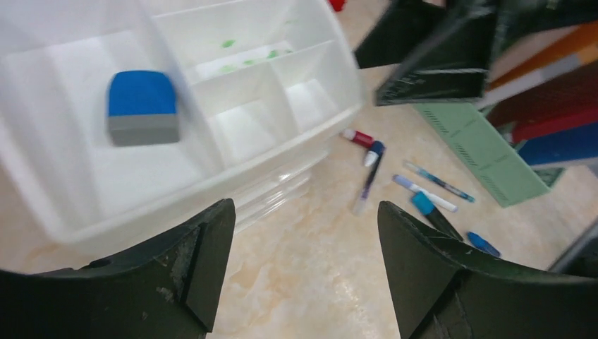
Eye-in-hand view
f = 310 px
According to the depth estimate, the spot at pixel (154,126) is 20.2 cm from the camera.
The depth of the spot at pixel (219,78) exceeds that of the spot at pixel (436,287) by 12.7 cm.
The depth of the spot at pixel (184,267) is 9.0 cm.
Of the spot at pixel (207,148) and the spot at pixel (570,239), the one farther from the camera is the spot at pixel (570,239).
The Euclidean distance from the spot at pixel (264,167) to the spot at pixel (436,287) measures 16.4 cm.
